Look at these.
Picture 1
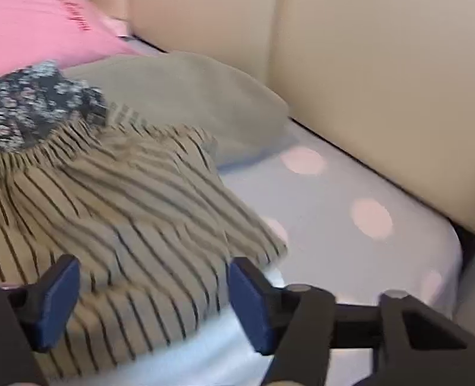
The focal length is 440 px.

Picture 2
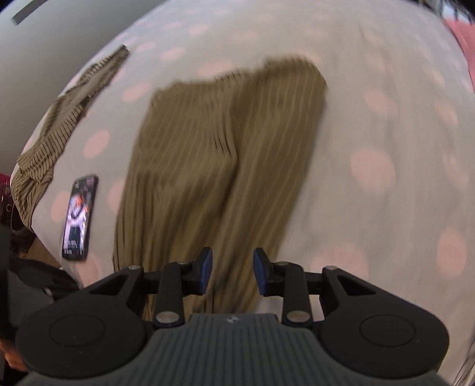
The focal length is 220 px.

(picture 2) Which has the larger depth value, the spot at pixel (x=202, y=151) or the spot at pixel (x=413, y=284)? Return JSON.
{"estimate": "spot at pixel (x=202, y=151)"}
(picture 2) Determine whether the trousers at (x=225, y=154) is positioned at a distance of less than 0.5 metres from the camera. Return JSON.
{"estimate": true}
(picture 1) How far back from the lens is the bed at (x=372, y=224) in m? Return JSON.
{"estimate_m": 0.616}
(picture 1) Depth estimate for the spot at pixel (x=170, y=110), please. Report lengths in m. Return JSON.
{"estimate_m": 0.662}
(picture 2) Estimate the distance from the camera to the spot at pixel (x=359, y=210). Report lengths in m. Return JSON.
{"estimate_m": 0.238}
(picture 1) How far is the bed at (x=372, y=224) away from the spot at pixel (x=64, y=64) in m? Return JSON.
{"estimate_m": 0.610}
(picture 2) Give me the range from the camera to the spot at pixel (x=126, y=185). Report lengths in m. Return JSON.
{"estimate_m": 0.288}
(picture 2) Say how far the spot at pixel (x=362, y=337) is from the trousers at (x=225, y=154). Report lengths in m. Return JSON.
{"estimate_m": 0.238}
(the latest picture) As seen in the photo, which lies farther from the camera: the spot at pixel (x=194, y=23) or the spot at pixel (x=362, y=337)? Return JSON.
{"estimate": "spot at pixel (x=194, y=23)"}
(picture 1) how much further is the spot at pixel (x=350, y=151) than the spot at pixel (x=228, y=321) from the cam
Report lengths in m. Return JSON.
{"estimate_m": 0.427}
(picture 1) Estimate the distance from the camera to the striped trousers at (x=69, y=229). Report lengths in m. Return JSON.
{"estimate_m": 0.276}
